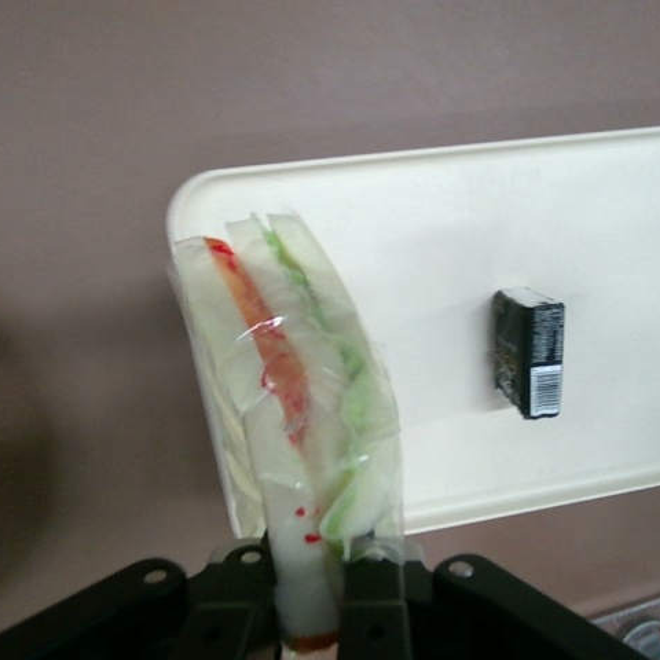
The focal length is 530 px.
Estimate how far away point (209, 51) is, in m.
0.301
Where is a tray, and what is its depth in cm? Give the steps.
Pixel: (635, 205)
Edge pixels: (454, 147), (490, 517)
Apparent span = sqrt((490 - 454)^2 + (517 - 147)^2) = 372 px
Real span: about 27.3 cm
Distance from the camera = focal length * real span / apparent span = 530 * 27.3 / 372 = 38.9 cm
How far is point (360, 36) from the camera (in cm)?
31.1
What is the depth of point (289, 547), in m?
0.119
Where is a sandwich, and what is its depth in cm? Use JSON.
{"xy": [292, 398], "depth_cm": 13.6}
